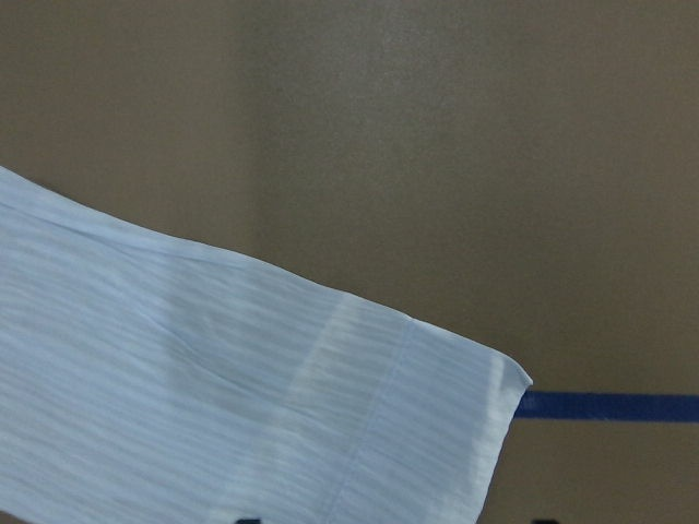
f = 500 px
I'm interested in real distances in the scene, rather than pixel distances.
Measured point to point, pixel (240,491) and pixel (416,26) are 19cm apart.
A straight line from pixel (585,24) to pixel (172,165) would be 18cm long.
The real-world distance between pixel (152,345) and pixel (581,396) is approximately 16cm.
